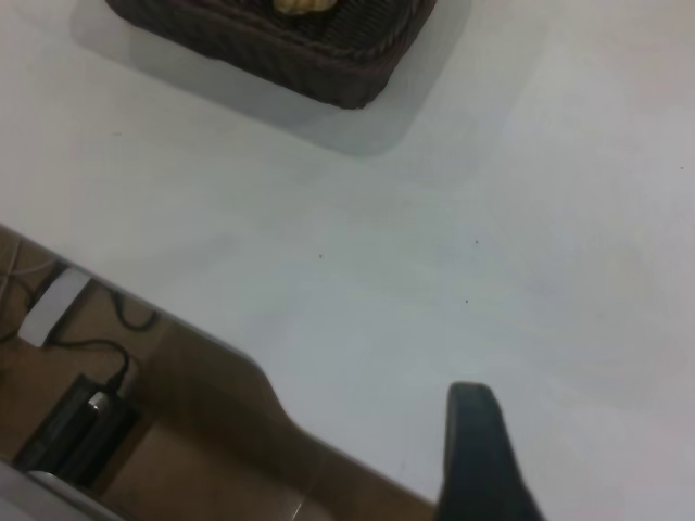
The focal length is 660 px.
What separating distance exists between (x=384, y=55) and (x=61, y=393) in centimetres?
112.4

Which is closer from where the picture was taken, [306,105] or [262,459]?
[306,105]

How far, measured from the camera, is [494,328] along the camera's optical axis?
436 mm

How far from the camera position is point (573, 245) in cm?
45.8

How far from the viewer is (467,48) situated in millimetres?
529

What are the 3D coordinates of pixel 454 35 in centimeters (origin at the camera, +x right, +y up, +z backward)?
(9.1, 18.6, -53.5)

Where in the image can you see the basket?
[325, 42]

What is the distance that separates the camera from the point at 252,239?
467mm

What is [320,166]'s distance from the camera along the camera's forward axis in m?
0.489

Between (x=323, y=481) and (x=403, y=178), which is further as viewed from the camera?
(x=323, y=481)

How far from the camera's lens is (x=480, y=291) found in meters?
0.446

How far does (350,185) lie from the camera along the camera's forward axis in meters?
0.482

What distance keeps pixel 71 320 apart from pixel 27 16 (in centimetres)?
91.9

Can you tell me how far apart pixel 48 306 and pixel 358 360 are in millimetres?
1123

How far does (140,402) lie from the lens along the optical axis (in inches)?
50.69

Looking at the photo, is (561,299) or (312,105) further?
(312,105)

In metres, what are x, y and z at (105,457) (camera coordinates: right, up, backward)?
(-0.437, -0.355, -1.234)

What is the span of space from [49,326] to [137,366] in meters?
0.206
